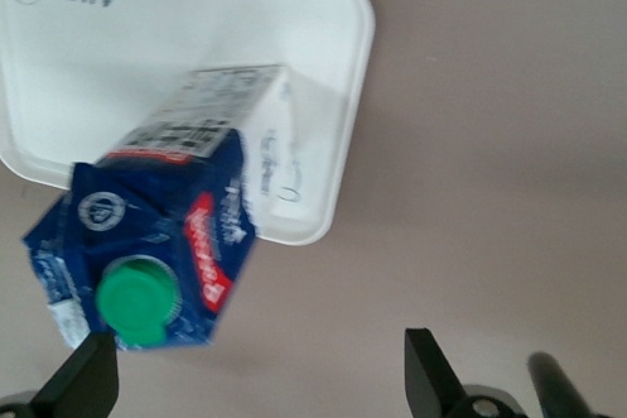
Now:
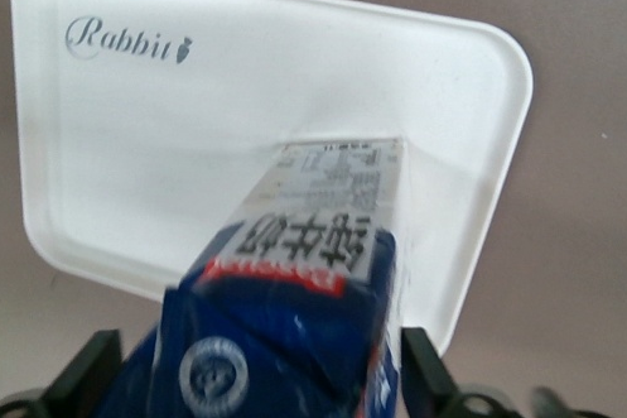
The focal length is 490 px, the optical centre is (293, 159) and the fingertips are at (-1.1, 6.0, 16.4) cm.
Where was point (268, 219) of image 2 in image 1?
[159, 124]
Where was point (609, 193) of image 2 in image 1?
[440, 103]
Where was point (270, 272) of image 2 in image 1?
[143, 153]
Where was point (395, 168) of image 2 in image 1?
[265, 86]
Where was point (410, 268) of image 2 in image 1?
[297, 165]
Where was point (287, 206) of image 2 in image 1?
[178, 116]
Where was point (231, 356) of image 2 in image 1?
[113, 199]
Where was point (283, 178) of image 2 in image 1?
[183, 97]
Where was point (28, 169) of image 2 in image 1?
out of view
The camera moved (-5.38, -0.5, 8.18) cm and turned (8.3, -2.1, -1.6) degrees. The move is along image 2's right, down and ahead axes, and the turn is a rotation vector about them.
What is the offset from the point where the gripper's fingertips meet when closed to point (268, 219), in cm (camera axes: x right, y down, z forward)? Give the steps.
In image 1: (159, 124)
Lens distortion: small
Without the rotation = (159, 124) rotated by (-8.3, 2.1, 1.6) degrees = (178, 192)
Disparity in x = 178 − 268 = -90 px
Pixels from centre = 178 − 293 = -115 px
Depth = (focal length × move right − pixels from centre × move ahead) / disparity = (490 × (-5.38) − (-115) × 8.18) / (-90) = (-2636.2 − (-940.7)) / (-90) = -1695.5 / (-90) = 18.8 cm
Right of the camera = (x − centre x) × depth / focal length = (268 − 293) × 18.8 / 490 = -1.0 cm
Down from the camera = (y − centre y) × depth / focal length = (219 − 159) × 18.8 / 490 = 2.3 cm
From the fingertips = (right, down, depth) − fingertips = (-1.0, 2.3, 18.8) − (-1.1, 6.0, 16.4) = (0.1, -3.7, 2.4) cm
Is that point where the fingertips would close? no
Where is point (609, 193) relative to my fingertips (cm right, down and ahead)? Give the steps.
In image 1: (440, 103)
Lens distortion: small
Without the rotation = (440, 103) rotated by (-8.3, 2.1, 1.6) degrees = (459, 178)
Disparity in x = 459 − 609 = -150 px
Pixels from centre = 459 − 293 = 166 px
Depth = (focal length × move right − pixels from centre × move ahead) / disparity = (490 × (-5.38) − 166 × 8.18) / (-150) = (-2636.2 − 1357.88) / (-150) = -3994.08 / (-150) = 26.6 cm
Right of the camera ≈ 17.4 cm
Down from the camera ≈ 1.9 cm
From the fingertips = (right, down, depth) − fingertips = (17.4, 1.9, 26.6) − (-1.1, 6.0, 16.4) = (18.5, -4.1, 10.2) cm
Is that point where the fingertips would close? no
